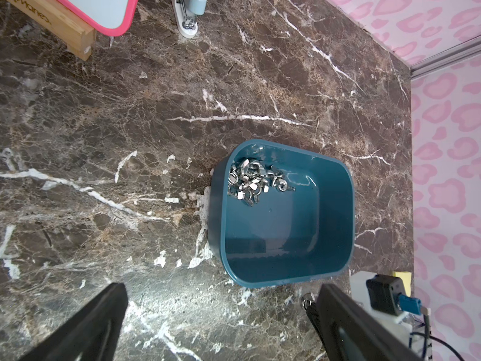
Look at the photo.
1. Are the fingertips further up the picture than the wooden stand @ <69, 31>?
No.
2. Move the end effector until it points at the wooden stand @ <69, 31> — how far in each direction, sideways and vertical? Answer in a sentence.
You point straight at the wooden stand @ <69, 31> after moving 0.130 m left and 0.115 m up.
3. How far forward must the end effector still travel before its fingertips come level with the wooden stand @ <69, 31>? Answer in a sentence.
In the gripper's forward direction, the gap from the tips to the wooden stand @ <69, 31> measures 0.147 m.
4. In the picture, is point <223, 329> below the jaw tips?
Yes.
